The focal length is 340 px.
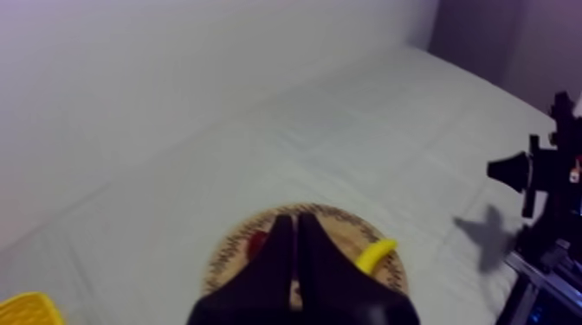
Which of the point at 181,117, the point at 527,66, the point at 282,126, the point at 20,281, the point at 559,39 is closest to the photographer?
the point at 20,281

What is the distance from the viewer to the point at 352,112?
3.001 ft

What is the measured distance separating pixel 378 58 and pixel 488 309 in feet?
3.30

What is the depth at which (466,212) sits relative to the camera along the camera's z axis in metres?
0.64

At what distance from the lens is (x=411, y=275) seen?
1.755ft

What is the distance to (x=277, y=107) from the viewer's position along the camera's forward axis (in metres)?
0.93

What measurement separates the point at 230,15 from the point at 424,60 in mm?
880

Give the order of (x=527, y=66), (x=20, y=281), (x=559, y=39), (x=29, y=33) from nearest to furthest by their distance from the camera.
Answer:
1. (x=29, y=33)
2. (x=20, y=281)
3. (x=559, y=39)
4. (x=527, y=66)

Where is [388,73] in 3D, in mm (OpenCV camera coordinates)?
(343, -321, 1113)

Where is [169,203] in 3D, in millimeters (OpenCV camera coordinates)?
(-250, 79, 658)

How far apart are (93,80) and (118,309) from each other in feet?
1.38

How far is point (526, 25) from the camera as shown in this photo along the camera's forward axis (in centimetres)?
109.8

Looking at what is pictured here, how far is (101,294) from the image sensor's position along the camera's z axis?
1.619 ft

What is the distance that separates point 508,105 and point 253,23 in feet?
2.96

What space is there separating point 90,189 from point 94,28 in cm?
34.7

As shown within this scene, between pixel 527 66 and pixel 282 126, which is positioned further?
pixel 527 66

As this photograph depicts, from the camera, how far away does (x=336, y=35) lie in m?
0.95

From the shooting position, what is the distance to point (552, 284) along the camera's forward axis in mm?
469

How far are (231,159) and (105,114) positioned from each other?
305 millimetres

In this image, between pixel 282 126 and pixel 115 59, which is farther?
pixel 282 126

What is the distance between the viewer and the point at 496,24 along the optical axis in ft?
3.94

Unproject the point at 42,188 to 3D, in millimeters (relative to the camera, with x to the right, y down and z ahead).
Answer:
(-512, 49, 549)

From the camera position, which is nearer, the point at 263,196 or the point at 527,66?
the point at 263,196
